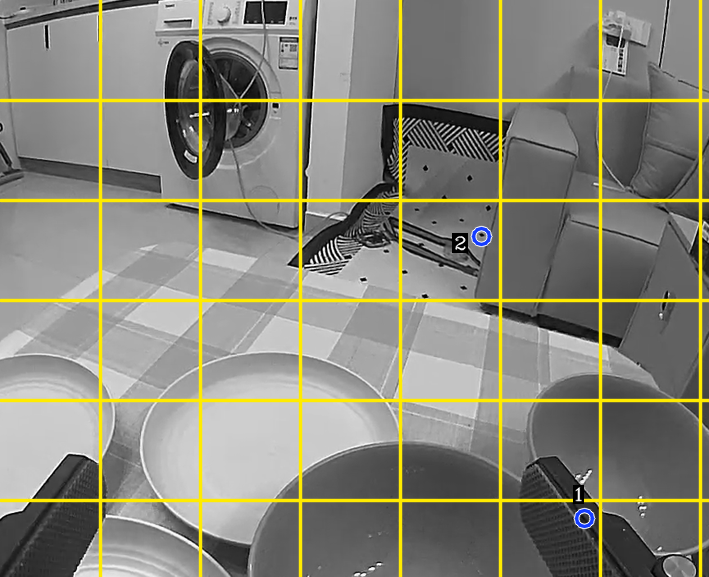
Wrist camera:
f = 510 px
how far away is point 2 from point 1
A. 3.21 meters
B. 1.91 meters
B. 1.91 meters
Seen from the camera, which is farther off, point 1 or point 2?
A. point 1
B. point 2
B. point 2
